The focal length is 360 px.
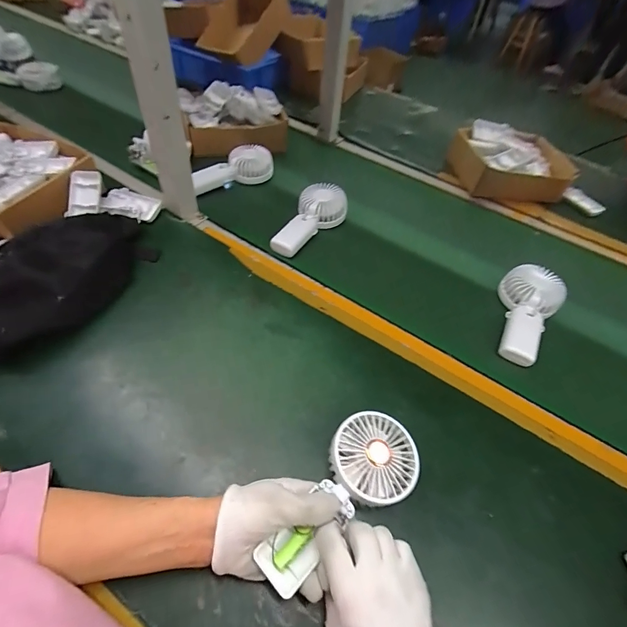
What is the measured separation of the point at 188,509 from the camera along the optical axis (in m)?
0.308

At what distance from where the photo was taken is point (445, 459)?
0.409 m

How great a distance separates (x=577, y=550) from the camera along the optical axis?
358mm

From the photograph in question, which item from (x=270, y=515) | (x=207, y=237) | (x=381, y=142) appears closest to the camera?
(x=270, y=515)

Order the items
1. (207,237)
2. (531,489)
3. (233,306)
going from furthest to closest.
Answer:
(207,237)
(233,306)
(531,489)

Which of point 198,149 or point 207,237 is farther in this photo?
point 198,149

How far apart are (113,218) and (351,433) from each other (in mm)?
477

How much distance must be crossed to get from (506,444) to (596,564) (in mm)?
126

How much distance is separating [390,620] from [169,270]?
1.582 ft

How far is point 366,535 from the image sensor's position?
0.303 meters

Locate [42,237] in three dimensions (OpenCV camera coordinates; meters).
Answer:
(-0.352, -0.099, 0.463)

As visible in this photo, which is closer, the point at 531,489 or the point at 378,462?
the point at 378,462

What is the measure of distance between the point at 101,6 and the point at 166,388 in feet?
4.305

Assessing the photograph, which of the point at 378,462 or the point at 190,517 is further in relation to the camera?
the point at 378,462

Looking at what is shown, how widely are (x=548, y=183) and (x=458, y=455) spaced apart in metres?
0.630

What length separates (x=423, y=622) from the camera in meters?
0.277

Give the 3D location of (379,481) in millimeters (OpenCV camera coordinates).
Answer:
(64, 163, 344)

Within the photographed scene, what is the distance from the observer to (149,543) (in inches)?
11.62

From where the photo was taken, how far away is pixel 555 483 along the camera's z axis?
39.4 cm

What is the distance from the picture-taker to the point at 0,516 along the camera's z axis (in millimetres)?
285

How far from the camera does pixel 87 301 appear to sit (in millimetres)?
461

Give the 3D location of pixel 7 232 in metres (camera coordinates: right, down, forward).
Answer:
(-0.445, -0.118, 0.519)

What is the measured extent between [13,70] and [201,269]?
800 millimetres
